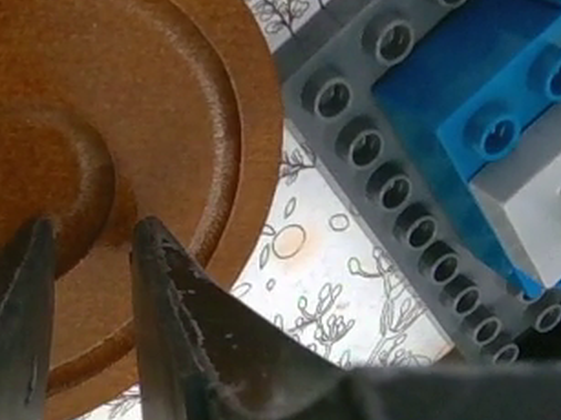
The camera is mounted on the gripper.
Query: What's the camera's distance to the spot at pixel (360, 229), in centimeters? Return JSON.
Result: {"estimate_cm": 20.0}
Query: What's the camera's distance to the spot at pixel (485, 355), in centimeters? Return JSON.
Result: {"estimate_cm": 23.8}
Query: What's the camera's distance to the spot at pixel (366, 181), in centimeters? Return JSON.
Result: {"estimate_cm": 17.8}
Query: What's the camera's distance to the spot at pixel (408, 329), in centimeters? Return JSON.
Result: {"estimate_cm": 23.3}
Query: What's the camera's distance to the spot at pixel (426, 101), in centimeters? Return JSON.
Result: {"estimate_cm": 15.7}
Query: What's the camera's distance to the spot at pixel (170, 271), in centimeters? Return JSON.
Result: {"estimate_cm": 11.0}
